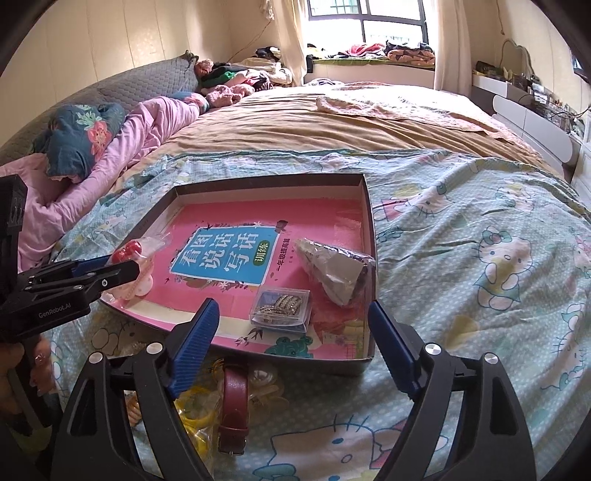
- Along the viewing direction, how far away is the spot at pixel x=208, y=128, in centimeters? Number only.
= 80.4
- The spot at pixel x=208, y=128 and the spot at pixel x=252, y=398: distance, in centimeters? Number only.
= 95.0
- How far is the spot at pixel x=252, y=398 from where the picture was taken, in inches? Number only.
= 4.7
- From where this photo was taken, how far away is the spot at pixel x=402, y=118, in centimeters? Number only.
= 52.9
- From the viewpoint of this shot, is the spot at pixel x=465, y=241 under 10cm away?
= No
